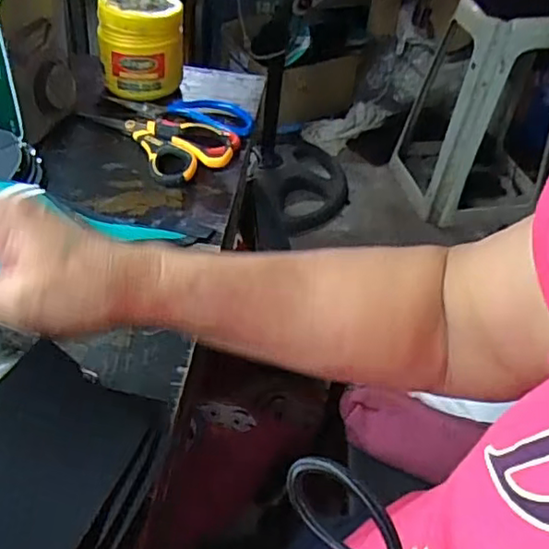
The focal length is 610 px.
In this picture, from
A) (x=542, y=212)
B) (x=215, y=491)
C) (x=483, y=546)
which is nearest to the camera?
(x=483, y=546)

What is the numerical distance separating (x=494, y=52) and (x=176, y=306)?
4.317 ft

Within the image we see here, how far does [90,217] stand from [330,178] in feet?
4.524

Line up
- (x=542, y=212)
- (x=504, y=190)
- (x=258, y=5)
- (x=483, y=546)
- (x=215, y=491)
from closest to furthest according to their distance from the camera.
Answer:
(x=483, y=546) → (x=542, y=212) → (x=215, y=491) → (x=504, y=190) → (x=258, y=5)

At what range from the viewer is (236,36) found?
198.8 cm

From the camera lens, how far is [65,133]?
624 millimetres

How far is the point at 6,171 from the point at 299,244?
1.167 meters

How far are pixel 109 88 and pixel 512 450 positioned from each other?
604 mm

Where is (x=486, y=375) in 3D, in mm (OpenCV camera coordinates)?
(118, 57, 360)

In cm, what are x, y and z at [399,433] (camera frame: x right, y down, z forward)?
(12.3, 15.7, 62.6)

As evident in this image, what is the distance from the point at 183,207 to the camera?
22.01 inches

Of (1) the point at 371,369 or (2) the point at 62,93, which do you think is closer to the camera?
(1) the point at 371,369

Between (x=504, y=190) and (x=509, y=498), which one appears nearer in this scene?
(x=509, y=498)

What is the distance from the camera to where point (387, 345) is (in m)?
0.365

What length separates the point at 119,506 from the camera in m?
0.316

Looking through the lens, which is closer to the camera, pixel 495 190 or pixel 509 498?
pixel 509 498

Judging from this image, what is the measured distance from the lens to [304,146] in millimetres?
1912

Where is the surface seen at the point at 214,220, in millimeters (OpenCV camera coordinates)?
(-54, -48, 542)

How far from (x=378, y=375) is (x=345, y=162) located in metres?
1.578

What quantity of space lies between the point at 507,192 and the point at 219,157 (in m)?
1.441

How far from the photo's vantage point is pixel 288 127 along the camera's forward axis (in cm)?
191.0

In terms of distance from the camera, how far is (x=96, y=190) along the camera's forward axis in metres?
0.564

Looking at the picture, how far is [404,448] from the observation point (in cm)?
62.6
